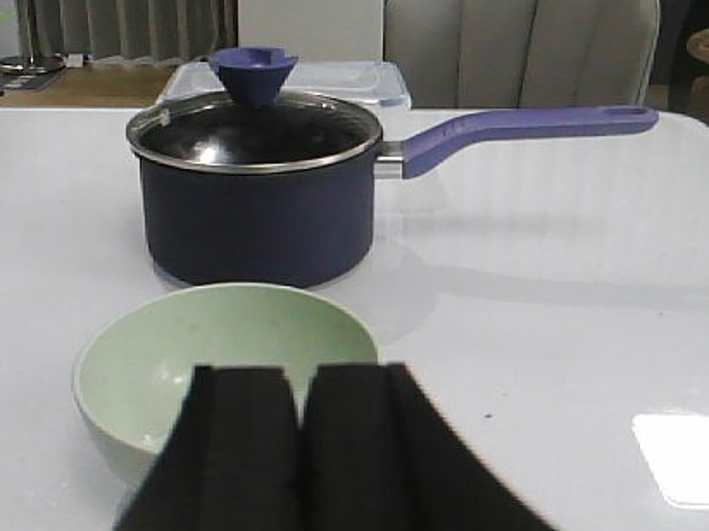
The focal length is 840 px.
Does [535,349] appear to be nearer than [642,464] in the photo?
No

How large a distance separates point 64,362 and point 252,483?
429mm

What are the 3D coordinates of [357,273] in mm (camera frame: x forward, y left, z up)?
(574, -2, -5)

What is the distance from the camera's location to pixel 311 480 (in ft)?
0.313

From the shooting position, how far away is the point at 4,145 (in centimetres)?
87.5

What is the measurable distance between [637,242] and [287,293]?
0.280 metres

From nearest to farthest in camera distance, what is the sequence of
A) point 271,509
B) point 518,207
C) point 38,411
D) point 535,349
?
1. point 271,509
2. point 38,411
3. point 535,349
4. point 518,207

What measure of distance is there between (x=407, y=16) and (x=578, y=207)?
90.1 centimetres

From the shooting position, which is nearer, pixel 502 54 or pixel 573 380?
pixel 573 380

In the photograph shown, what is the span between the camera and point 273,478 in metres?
0.090

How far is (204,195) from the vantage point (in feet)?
1.671

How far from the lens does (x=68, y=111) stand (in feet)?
3.237

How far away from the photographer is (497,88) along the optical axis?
1526 mm

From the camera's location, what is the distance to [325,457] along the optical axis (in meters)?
0.098

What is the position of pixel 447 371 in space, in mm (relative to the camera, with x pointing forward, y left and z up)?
(468, -50, -57)

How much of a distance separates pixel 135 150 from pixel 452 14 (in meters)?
1.087

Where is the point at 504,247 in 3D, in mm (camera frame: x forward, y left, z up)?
(604, -105, 13)

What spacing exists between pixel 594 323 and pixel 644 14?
0.942 meters

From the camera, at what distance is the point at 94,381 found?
39.9 cm

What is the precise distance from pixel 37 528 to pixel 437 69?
1.265m

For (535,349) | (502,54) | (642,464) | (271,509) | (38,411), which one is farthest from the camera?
(502,54)

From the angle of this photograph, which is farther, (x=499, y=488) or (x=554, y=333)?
(x=554, y=333)

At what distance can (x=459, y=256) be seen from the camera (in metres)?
0.595
